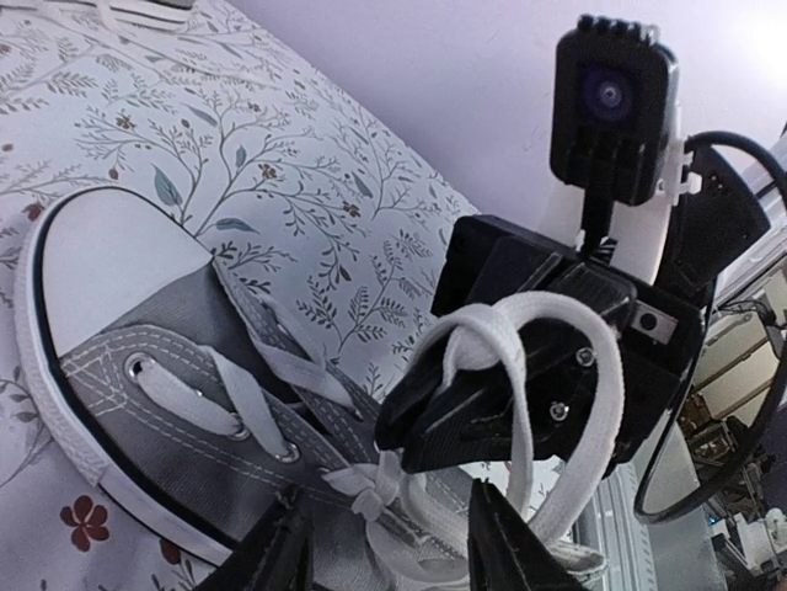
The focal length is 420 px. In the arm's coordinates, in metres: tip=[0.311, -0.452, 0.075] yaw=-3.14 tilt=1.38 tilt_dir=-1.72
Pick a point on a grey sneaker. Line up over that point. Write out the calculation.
Grey sneaker: at (185, 393)
Where the gripper would land: (324, 529)
Gap right in the image ≈ -0.052 m
Gap up in the image ≈ 0.022 m
Image right, in the arm's axes = (cos(yaw), sin(yaw)) = (cos(-3.14), sin(-3.14)) = (-1.000, -0.002)
Image up, in the arm's axes = (-sin(yaw), cos(yaw)) = (0.002, -1.000)
Move = gap right × image right + gap up × image up = -0.052 × (-1.000, -0.002) + 0.022 × (0.002, -1.000) = (0.052, -0.022) m
New position = tip + move = (0.311, -0.452) + (0.052, -0.022) = (0.363, -0.474) m
Distance to move = √(0.052² + (-0.022)²) = 0.056 m
Lined up before the move (within 0.02 m)? 0.056 ≥ 0.02, so no
